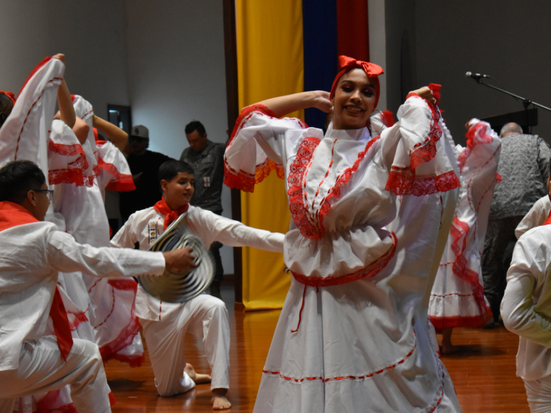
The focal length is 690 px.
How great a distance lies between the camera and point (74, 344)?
277 centimetres

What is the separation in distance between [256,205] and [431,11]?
13.4ft

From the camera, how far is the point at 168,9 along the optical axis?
954 cm

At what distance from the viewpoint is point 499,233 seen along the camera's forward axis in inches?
238

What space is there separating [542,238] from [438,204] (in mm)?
341

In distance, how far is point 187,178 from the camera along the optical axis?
405cm

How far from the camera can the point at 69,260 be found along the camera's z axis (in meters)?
2.61

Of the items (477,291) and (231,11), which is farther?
(231,11)

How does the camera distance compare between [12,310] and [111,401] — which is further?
[111,401]

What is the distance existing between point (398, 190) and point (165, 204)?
2.24 metres

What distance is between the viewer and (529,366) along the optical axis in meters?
2.25

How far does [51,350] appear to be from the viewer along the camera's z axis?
2.67 meters

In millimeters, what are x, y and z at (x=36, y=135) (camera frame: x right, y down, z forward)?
(-1111, -329, 3297)

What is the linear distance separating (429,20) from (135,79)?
4.06 meters

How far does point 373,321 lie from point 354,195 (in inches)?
15.8

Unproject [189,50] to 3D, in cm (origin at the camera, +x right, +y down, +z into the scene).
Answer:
(-115, -210, 945)

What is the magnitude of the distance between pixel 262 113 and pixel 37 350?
1217 millimetres

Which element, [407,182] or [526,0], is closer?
[407,182]

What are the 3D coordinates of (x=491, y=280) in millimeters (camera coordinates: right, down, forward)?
(1935, 664, 6126)

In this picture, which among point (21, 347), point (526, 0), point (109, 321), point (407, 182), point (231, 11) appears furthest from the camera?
point (526, 0)

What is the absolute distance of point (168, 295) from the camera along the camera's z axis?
12.0 feet

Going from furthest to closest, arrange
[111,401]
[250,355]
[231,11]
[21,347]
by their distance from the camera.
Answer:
1. [231,11]
2. [250,355]
3. [111,401]
4. [21,347]

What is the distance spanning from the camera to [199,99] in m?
9.42
